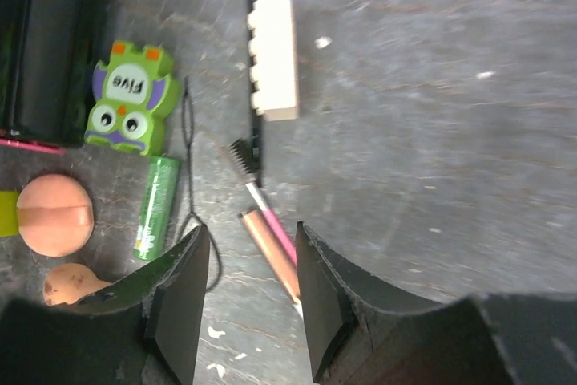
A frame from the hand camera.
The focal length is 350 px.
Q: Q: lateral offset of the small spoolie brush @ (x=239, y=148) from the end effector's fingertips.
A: Left by 0.9 cm
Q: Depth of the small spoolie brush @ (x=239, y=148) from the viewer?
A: Approx. 22.8 cm
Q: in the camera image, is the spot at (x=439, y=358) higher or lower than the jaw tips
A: Lower
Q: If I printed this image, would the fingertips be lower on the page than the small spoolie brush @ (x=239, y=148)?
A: Yes
